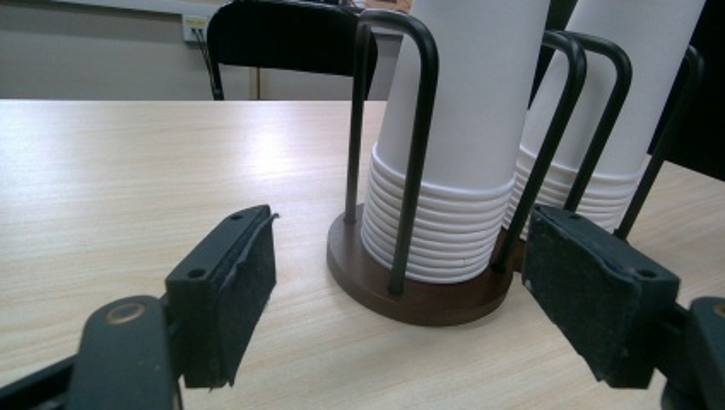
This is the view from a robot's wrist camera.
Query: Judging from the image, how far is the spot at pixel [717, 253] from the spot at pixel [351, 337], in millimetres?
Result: 288 mm.
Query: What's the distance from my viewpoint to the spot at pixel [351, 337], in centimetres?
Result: 16.6 cm.
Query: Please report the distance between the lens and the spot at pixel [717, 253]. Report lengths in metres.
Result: 0.271 m.
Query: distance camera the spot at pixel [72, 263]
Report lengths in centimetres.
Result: 18.6 cm.
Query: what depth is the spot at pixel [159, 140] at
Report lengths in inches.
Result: 13.2 in.
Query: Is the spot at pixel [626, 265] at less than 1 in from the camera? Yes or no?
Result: No.
